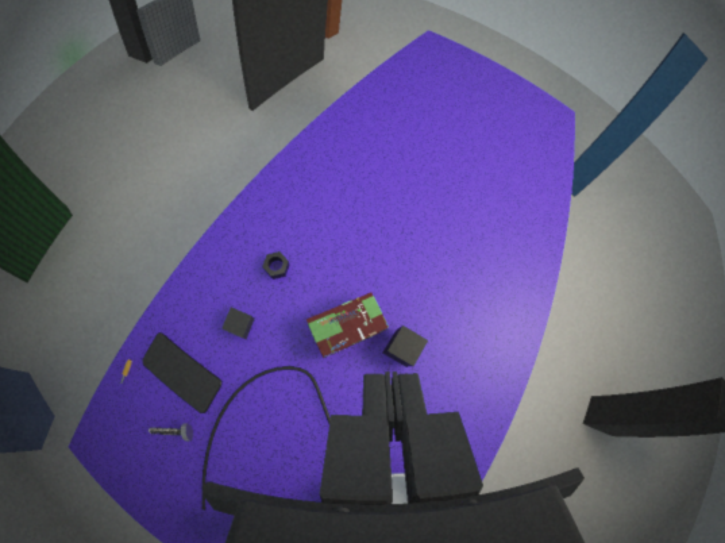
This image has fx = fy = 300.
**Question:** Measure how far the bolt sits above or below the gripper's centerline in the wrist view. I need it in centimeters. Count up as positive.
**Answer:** -26.9

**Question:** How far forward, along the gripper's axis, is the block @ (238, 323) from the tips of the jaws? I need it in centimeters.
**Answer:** 26.6

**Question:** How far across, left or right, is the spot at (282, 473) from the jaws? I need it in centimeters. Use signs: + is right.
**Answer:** -14.1

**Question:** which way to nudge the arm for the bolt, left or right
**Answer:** left

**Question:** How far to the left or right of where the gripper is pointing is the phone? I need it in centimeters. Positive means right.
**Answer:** -30.6

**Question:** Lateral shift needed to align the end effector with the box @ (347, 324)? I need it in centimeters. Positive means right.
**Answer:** -4.2

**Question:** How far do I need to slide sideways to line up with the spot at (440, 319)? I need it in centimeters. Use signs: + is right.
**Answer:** 11.0

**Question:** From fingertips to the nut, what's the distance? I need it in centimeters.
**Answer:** 39.4

